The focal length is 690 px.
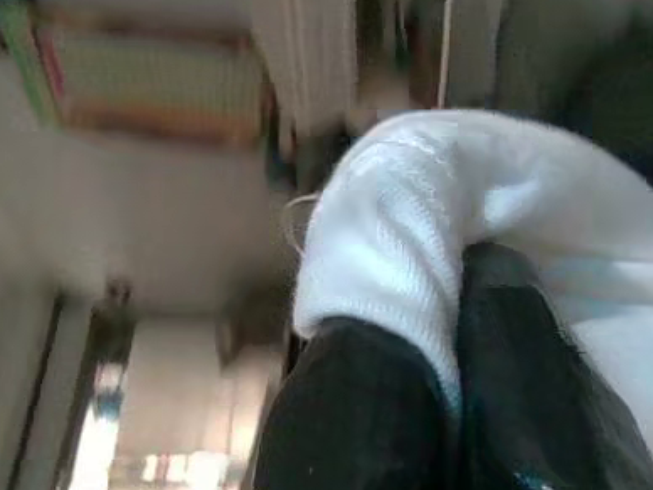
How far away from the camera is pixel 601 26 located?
86.2cm

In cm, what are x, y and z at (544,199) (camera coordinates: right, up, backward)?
(3.3, 0.7, -10.1)

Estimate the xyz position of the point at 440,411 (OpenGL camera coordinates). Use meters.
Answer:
(0.010, -0.015, -0.063)

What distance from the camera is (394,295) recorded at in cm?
7.1

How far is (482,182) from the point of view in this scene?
9.6 cm

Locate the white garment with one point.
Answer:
(647, 320)

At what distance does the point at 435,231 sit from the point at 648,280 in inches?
2.01

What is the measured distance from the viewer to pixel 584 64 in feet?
2.968

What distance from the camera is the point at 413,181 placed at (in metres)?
0.083

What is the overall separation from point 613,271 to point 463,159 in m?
0.036

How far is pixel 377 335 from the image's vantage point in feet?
0.211

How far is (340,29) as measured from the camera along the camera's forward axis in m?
1.163

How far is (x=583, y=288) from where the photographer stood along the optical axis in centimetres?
10.8
